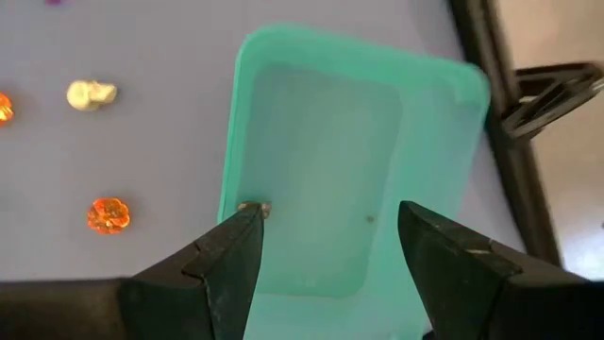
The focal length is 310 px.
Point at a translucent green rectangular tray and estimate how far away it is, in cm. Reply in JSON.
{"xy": [357, 113], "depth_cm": 21.4}
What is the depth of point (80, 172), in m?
0.190
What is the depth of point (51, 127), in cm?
18.2
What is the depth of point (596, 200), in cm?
27.3
